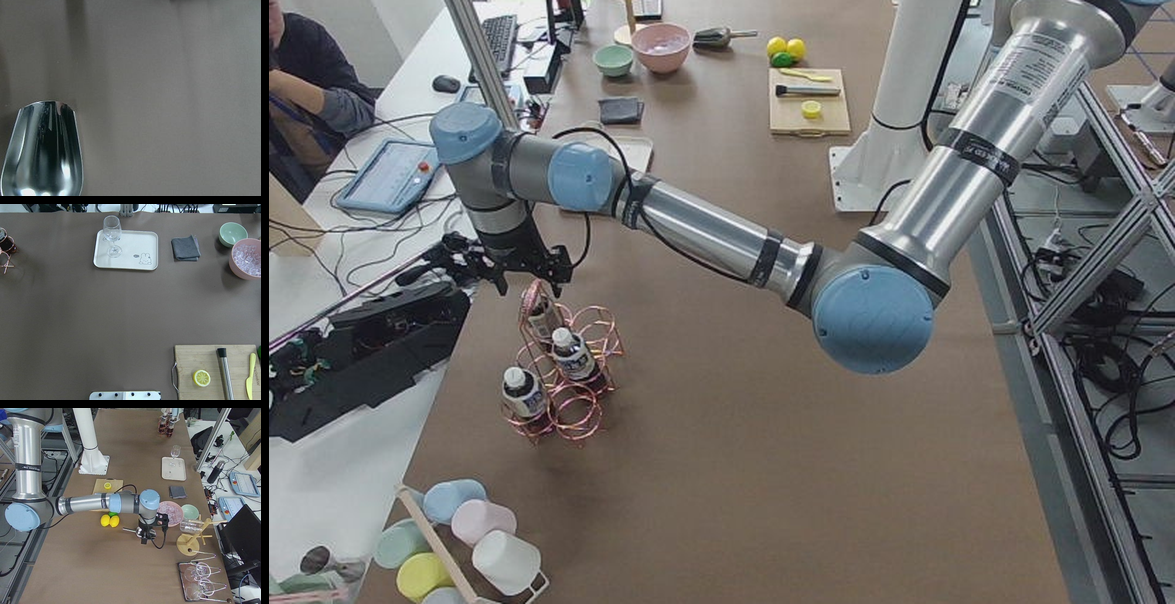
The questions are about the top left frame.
The steel scoop seen at [40, 162] sits 14 inches from the camera.
The point at [28, 92] sits 15 inches from the camera.
The point at [87, 54] sits 15 inches from the camera.
The point at [252, 114] sits 16 inches from the camera.
The point at [171, 132] sits 15 inches from the camera.
The point at [81, 155] sits 15 inches from the camera.
The distance between the lens and the point at [221, 136] is 15 inches.
Measured point to point, the point at [170, 176] and the steel scoop seen at [40, 162] are 7 inches apart.
